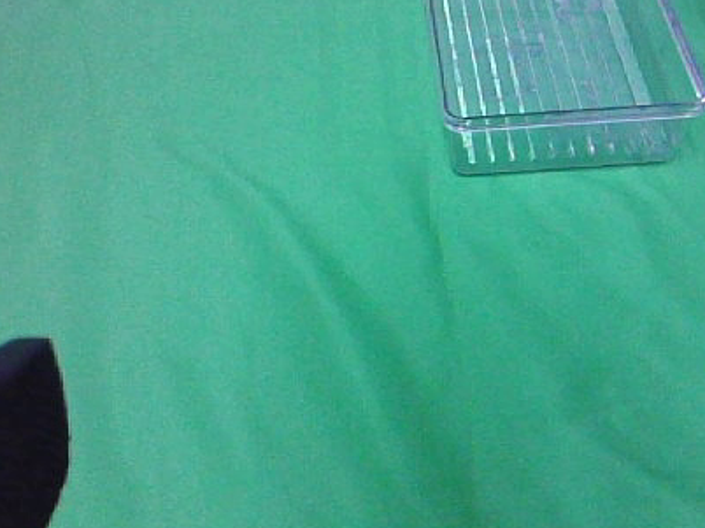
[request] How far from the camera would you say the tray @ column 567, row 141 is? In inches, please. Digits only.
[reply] 17.6
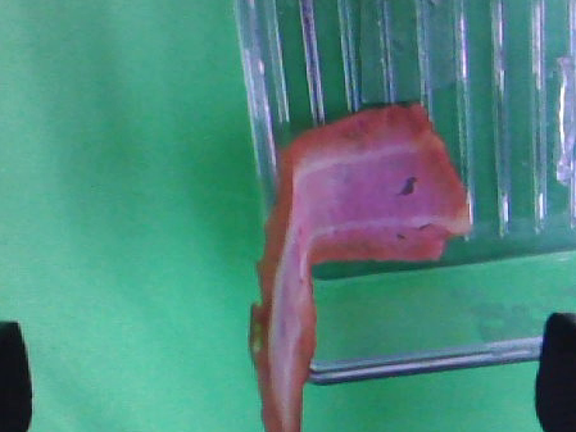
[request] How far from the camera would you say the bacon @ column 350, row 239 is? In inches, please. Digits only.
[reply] 7.8
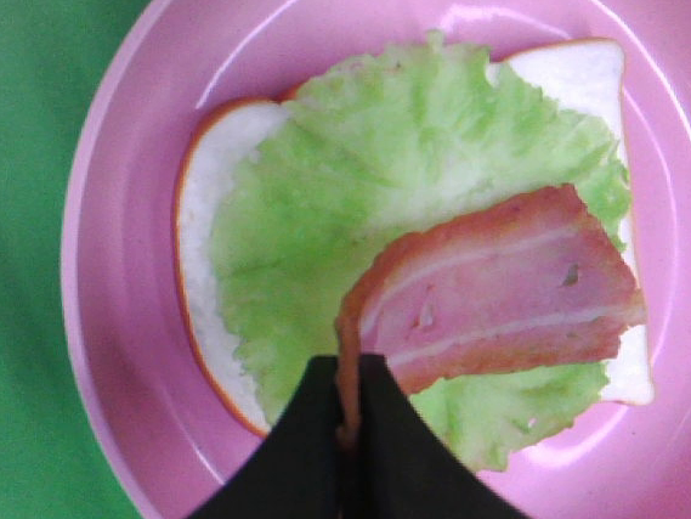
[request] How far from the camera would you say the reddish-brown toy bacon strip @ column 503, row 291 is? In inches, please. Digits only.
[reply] 6.0
